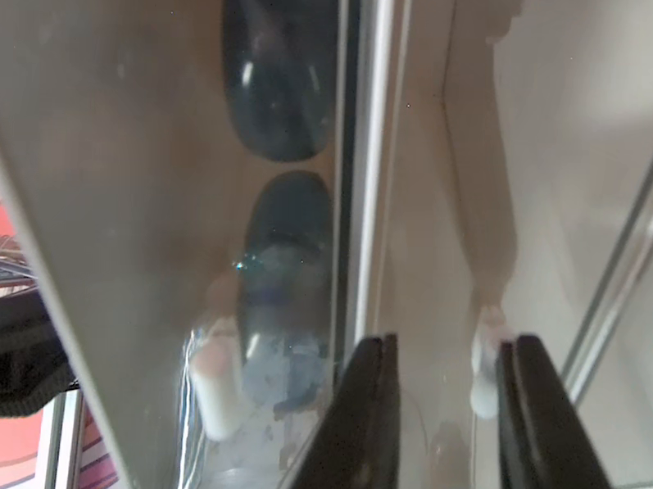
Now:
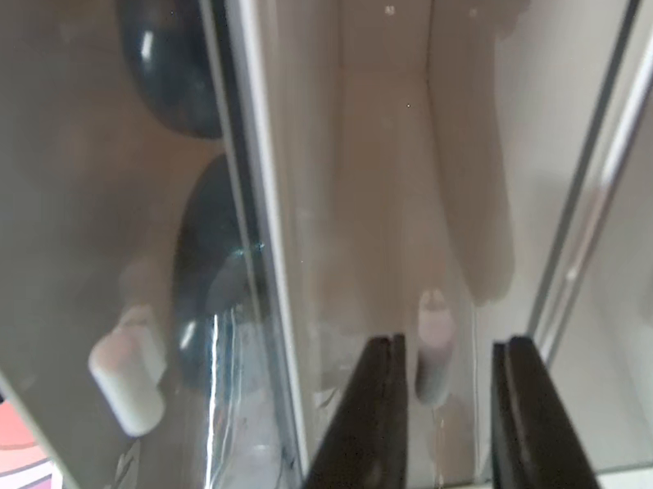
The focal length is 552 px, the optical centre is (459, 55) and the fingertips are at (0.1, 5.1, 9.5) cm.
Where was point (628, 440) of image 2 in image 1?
[644, 459]
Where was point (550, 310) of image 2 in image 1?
[591, 337]
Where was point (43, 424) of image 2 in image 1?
[118, 431]
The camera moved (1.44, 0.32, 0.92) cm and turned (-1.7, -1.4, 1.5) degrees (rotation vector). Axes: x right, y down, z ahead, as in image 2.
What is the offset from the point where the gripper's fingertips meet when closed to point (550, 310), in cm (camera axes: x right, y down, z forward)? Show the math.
In image 1: (591, 337)
Lens distortion: small
Without the rotation = (591, 337) rotated by (1.7, 1.4, -1.5) degrees = (610, 315)
Shift in x = 610 − 550 = 60 px
Pixels from centre = 610 − 459 = 151 px
Depth = (focal length × move right − pixels from centre × move ahead) / shift = (552 × 1.44 − 151 × 0.92) / 60 = (794.88 − 138.92) / 60 = 655.96 / 60 = 10.9 cm
Right of the camera ≈ 1.8 cm
Down from the camera ≈ 4.7 cm
Offset = (right, down, depth) − fingertips = (1.8, 4.7, 10.9) − (0.1, 5.1, 9.5) = (1.7, -0.4, 1.4) cm
If I closed now, would that point be between the fingertips? maybe
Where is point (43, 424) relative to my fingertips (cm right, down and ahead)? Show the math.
In image 1: (118, 431)
Lens distortion: small
Without the rotation = (118, 431) rotated by (1.7, 1.4, -1.5) degrees = (152, 411)
Shift in x = 152 − 43 = 109 px
Pixels from centre = 152 − 459 = -307 px
Depth = (focal length × move right − pixels from centre × move ahead) / shift = (552 × 1.44 − (-307) × 0.92) / 109 = (794.88 − (-282.44)) / 109 = 1077.32 / 109 = 9.9 cm
Right of the camera ≈ -7.5 cm
Down from the camera ≈ 6.2 cm
Offset = (right, down, depth) − fingertips = (-7.5, 6.2, 9.9) − (0.1, 5.1, 9.5) = (-7.6, 1.1, 0.4) cm
If I closed now, would that point be between the fingertips? no
